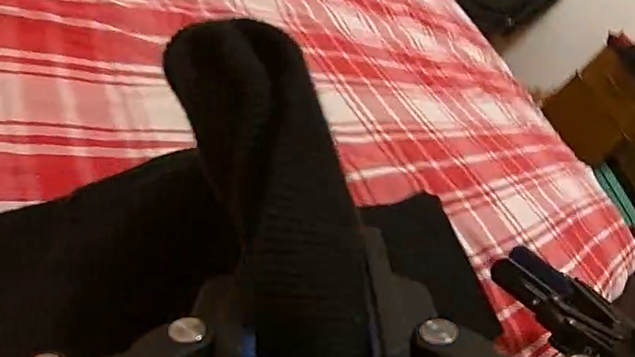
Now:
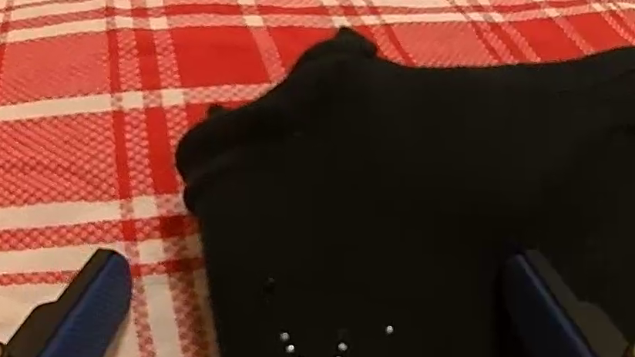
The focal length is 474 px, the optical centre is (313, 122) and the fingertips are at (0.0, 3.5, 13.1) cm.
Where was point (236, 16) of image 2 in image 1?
[68, 147]
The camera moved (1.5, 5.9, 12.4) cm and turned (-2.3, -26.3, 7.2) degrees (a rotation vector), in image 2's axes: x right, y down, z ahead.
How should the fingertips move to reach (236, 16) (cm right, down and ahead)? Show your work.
Same point in image 1: (68, 147)
Lens distortion: too large to triangulate
Depth by eye: about 19.0 cm
Right of the camera: about -3.2 cm
Down from the camera: about -4.4 cm
Offset = (right, down, depth) - fingertips = (-3.2, -4.4, 19.0) - (0.0, 3.5, 13.1) = (-3.2, -7.9, 5.9) cm
If I closed now, would that point be between the fingertips? no
